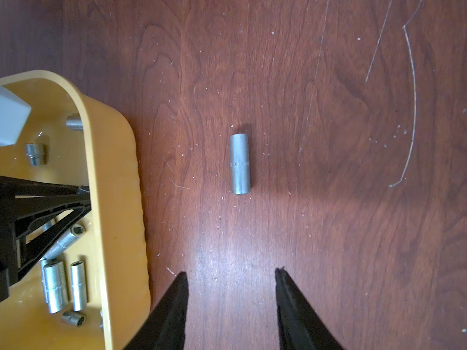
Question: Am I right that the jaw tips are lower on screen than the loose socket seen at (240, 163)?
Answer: Yes.

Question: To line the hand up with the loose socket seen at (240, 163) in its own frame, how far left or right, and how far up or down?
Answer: Right by 0.002 m and up by 0.021 m.

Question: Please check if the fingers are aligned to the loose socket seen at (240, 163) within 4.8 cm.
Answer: yes

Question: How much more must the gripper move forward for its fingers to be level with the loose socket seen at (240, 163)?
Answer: Approx. 0.088 m.

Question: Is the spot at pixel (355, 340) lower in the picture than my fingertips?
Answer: Yes.

